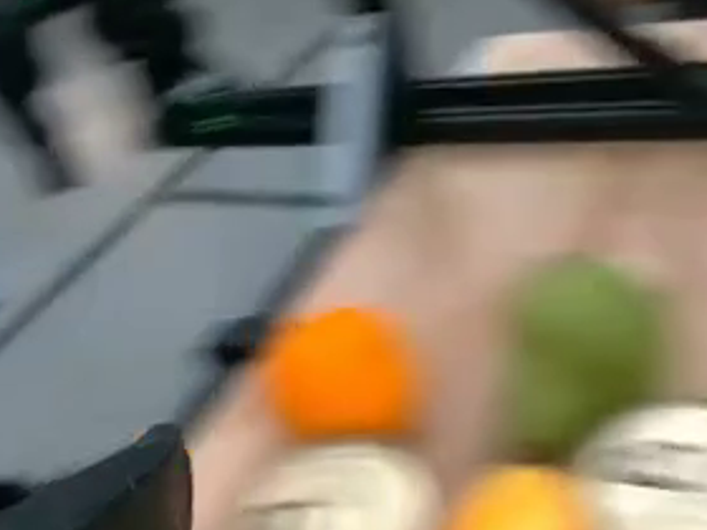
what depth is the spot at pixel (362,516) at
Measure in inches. 13.0
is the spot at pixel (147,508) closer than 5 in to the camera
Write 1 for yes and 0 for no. 1
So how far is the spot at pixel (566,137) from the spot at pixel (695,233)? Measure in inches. 6.1
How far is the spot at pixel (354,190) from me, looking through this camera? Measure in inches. 23.5
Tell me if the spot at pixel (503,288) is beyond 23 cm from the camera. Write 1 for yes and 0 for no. 1
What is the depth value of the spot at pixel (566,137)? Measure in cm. 60.5
